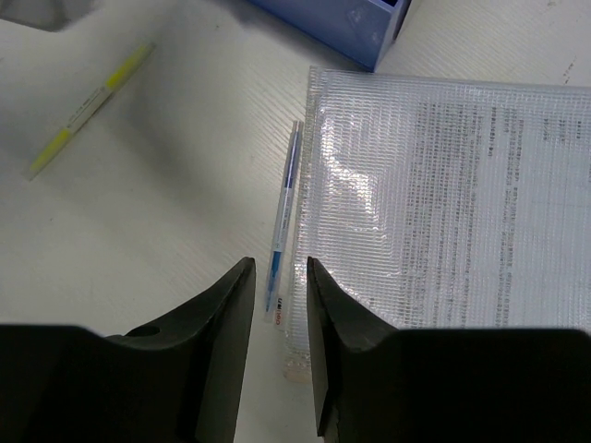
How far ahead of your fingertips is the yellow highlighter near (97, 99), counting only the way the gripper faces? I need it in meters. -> 0.186 m
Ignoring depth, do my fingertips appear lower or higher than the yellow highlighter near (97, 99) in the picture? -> Lower
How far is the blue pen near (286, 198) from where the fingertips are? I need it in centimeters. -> 13.6 cm
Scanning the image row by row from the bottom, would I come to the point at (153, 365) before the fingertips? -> Yes
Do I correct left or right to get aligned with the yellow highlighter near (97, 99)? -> Left
